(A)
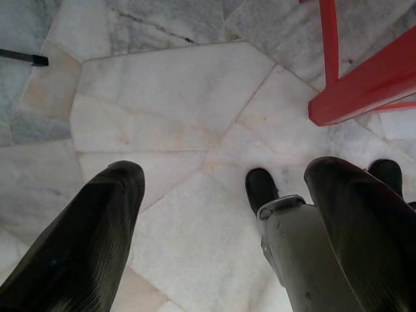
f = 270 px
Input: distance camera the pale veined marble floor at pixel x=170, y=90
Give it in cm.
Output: roughly 65.6 cm
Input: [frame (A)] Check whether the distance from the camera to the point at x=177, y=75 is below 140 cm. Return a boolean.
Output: true
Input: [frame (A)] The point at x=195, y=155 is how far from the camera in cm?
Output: roughly 65.4 cm
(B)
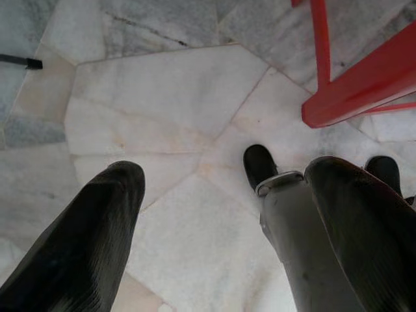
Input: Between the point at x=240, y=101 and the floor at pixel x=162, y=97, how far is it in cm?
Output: roughly 19.3 cm
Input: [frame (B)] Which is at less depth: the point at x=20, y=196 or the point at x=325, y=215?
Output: the point at x=325, y=215
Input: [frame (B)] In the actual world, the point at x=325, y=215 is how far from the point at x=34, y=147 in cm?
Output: roughly 77.8 cm
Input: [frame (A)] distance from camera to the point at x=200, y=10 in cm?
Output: roughly 64.5 cm
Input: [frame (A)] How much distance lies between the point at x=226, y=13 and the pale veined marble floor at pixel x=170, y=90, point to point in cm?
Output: roughly 23.2 cm
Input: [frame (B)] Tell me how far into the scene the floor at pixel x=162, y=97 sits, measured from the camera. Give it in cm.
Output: roughly 65.9 cm
